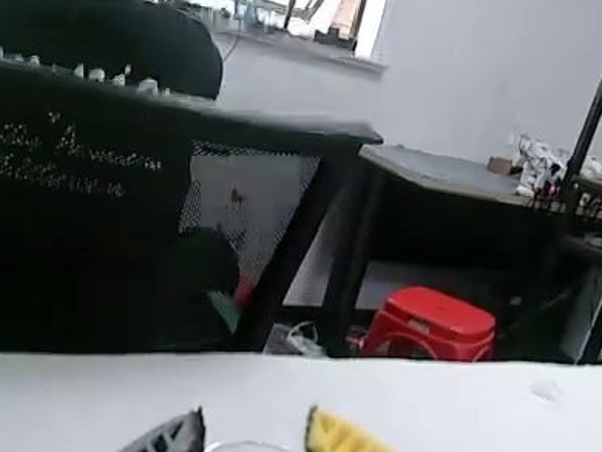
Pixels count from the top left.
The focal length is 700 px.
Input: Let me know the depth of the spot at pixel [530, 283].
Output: About 2.159 meters from the camera.
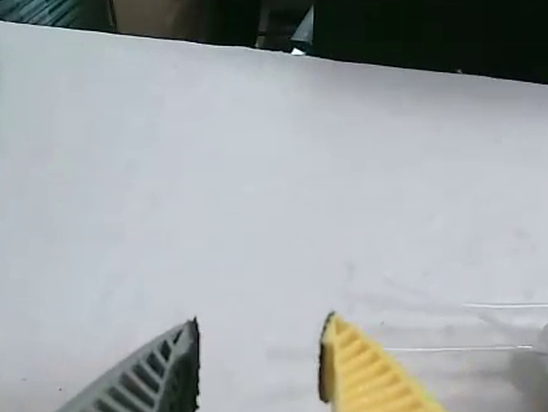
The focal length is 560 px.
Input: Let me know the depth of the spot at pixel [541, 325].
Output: About 0.262 meters from the camera.
